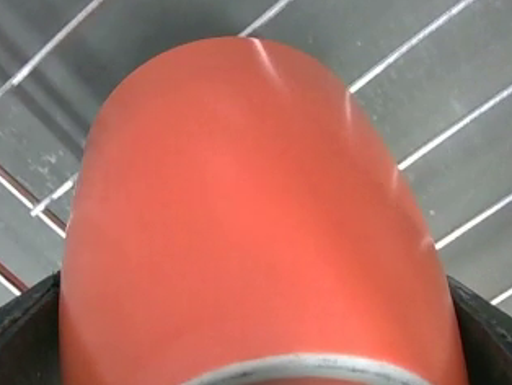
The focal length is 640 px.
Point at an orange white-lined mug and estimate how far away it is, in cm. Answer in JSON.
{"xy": [248, 291], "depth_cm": 9.1}
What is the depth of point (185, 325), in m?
0.089
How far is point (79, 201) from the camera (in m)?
0.127
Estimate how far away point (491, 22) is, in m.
0.190
